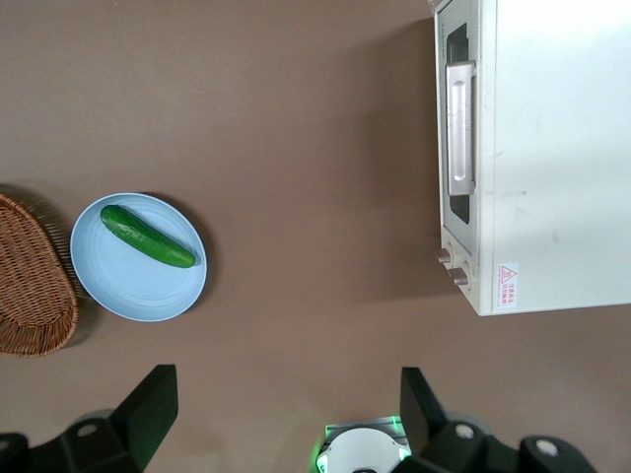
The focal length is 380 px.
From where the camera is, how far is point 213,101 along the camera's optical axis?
0.561 metres

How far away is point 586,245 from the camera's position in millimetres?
401

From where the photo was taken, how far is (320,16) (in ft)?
1.715

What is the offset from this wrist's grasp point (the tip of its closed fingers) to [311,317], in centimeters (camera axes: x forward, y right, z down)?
(51.5, -0.6, 8.9)

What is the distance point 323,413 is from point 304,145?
50.7 cm

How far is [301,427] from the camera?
745mm

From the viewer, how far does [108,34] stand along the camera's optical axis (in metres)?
0.535

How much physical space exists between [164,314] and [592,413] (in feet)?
2.676

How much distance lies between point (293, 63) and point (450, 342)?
1.748ft

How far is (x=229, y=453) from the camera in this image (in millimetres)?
770

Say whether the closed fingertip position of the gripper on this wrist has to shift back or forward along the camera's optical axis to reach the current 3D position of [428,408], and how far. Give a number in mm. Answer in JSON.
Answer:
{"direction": "back", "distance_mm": 47}

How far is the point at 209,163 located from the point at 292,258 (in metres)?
0.202

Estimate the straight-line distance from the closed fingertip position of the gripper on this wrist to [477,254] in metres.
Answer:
0.322

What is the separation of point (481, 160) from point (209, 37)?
409 millimetres

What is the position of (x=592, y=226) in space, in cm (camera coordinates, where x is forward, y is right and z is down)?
(39.5, 28.5, -1.1)

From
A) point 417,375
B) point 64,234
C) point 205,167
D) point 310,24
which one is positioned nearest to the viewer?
point 417,375

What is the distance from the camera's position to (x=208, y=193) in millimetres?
604

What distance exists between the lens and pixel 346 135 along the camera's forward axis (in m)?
0.572

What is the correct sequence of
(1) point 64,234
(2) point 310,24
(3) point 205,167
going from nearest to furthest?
(2) point 310,24, (3) point 205,167, (1) point 64,234

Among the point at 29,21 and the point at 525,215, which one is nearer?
the point at 525,215

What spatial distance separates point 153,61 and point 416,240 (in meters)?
0.483

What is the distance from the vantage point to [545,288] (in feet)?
1.373

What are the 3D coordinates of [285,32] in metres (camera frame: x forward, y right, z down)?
(0.530, -0.048, -0.288)

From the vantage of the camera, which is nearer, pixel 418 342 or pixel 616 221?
pixel 616 221

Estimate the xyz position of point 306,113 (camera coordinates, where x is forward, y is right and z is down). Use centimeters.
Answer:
(56.3, -2.0, -18.3)

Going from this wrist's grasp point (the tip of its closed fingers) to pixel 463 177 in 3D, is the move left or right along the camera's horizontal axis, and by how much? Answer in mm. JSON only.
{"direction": "right", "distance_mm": 162}
